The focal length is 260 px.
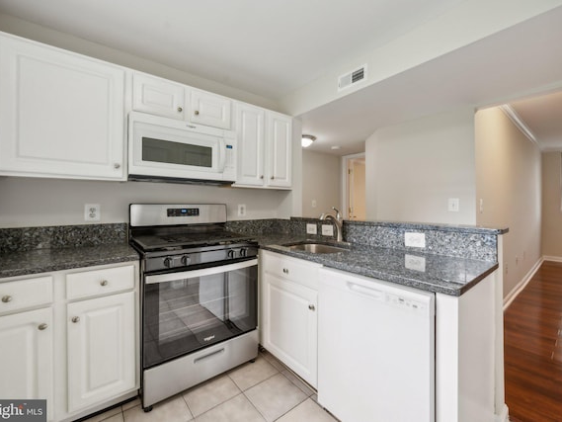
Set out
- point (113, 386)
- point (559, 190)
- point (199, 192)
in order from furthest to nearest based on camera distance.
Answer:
1. point (559, 190)
2. point (199, 192)
3. point (113, 386)

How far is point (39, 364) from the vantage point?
52.6 inches

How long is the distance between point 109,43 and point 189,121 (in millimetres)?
778

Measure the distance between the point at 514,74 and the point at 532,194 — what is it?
166 inches

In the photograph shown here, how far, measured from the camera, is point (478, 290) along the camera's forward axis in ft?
3.71

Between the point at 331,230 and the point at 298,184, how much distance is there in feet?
2.43

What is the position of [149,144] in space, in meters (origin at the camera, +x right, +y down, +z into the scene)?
(-0.89, -0.45, 1.81)

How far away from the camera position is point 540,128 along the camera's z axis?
12.9ft

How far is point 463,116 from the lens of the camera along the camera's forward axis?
7.60 ft

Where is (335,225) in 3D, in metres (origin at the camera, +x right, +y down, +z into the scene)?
(0.46, 0.12, 2.13)

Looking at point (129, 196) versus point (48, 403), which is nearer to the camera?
point (48, 403)

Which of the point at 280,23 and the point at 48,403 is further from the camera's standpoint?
the point at 280,23

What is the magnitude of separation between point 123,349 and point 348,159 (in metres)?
4.46

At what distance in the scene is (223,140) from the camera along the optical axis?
209 cm

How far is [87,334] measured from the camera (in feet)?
4.73

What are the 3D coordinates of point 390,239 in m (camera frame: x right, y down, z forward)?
(0.78, 0.20, 1.77)

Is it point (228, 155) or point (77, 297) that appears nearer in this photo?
point (77, 297)

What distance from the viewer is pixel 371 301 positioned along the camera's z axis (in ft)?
3.95

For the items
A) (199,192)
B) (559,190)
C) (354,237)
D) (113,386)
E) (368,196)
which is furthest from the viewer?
(559,190)

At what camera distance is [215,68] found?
2.24 m

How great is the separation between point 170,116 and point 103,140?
46 cm

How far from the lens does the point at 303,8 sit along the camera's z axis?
4.99 ft

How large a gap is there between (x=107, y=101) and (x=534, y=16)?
2376 millimetres
